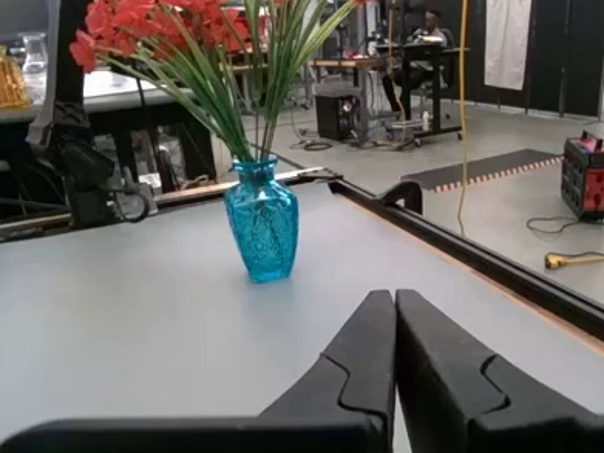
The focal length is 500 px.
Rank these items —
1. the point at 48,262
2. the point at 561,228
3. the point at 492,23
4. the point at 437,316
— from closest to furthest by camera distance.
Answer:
the point at 437,316 → the point at 48,262 → the point at 561,228 → the point at 492,23

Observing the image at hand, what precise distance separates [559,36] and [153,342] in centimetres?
657.0

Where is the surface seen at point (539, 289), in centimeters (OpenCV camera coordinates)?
(22.4, 6.0, 45.2)

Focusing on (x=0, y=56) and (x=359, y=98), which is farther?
(x=359, y=98)

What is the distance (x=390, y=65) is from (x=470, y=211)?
259.2 cm

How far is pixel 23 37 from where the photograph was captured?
122.7 centimetres

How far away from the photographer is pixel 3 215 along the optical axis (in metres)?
0.997

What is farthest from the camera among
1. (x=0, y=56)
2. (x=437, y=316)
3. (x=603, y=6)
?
(x=603, y=6)

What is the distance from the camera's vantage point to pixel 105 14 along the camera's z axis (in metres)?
0.467

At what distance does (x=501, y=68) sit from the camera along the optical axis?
6.248m

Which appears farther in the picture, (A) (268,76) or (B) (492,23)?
(B) (492,23)

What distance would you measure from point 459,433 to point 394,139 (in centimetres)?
603.0

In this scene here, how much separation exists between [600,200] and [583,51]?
3.137 meters

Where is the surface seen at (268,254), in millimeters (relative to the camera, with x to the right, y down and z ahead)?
(-34, 30, 538)

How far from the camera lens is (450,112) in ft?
20.009

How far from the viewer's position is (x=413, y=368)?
0.275 ft

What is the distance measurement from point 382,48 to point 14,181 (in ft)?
17.242

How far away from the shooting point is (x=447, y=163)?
4.902m

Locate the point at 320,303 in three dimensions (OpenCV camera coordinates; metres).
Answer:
(0.019, 0.075, 0.489)

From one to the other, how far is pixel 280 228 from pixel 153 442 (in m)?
0.496

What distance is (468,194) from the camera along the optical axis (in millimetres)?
4026

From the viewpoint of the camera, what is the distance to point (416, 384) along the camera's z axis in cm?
8.3

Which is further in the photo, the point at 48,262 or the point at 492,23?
the point at 492,23
